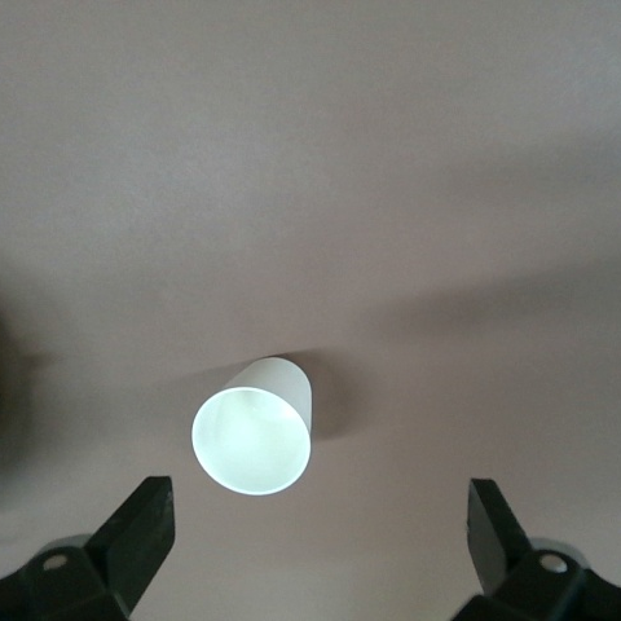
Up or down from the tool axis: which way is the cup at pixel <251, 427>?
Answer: Move the gripper down.
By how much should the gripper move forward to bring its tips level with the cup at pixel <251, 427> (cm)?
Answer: Approx. 22.1 cm.
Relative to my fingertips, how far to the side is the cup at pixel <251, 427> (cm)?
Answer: Close to 6.8 cm to the left.
